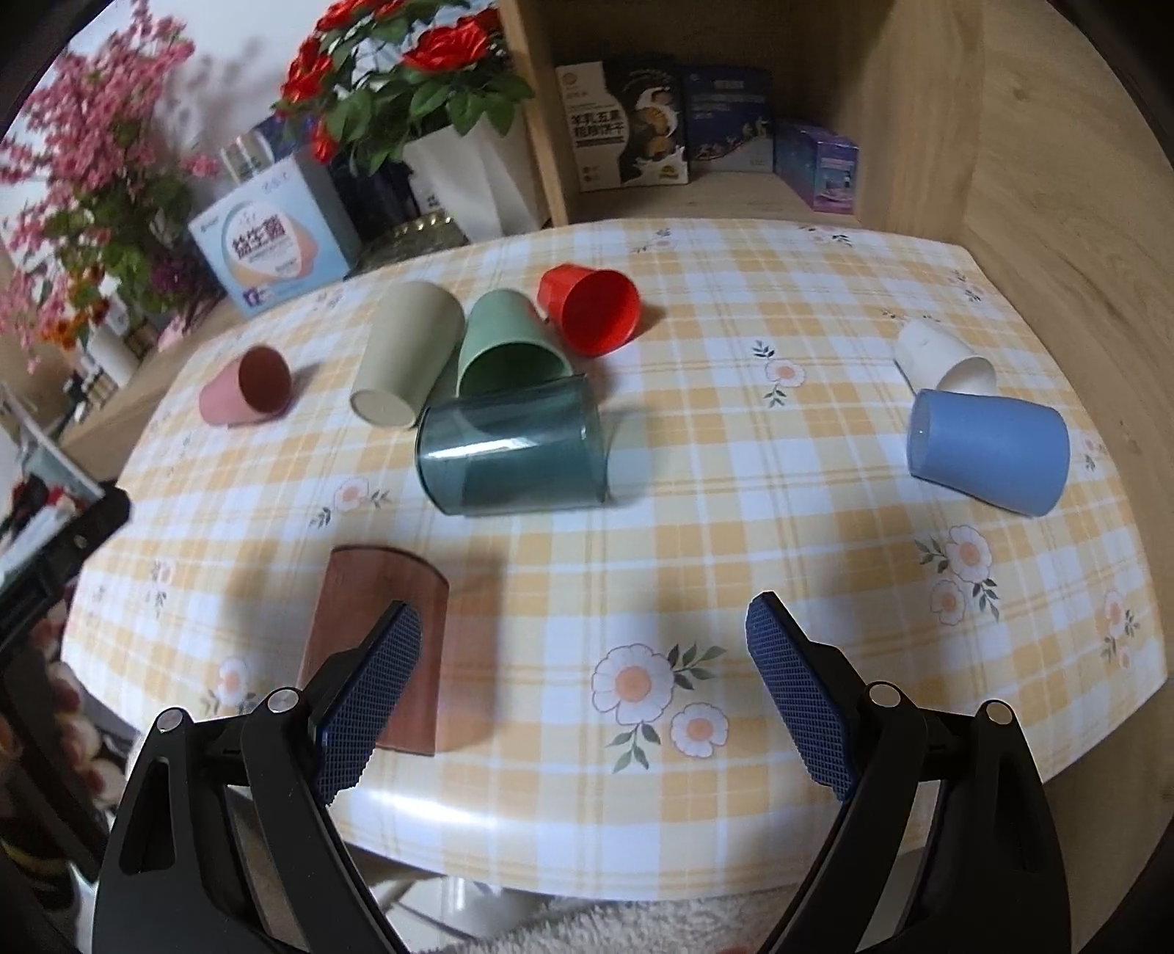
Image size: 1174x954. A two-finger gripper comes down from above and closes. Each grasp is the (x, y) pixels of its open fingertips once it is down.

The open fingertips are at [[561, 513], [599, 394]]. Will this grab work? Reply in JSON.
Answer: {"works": true}

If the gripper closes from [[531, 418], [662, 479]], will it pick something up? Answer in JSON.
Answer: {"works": false, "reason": "finger_hits_object"}

